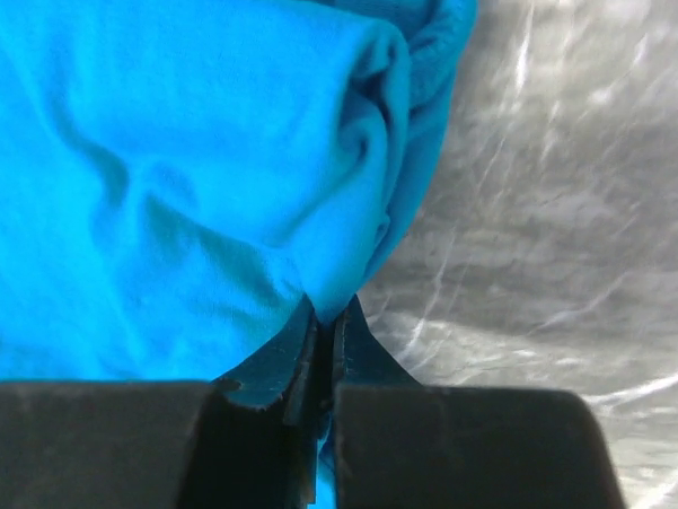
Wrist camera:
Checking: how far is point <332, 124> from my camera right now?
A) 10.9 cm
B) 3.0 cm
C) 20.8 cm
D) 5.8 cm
A)

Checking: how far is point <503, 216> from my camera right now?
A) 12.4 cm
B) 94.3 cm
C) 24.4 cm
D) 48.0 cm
A)

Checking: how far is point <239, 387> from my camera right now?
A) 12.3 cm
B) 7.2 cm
B)

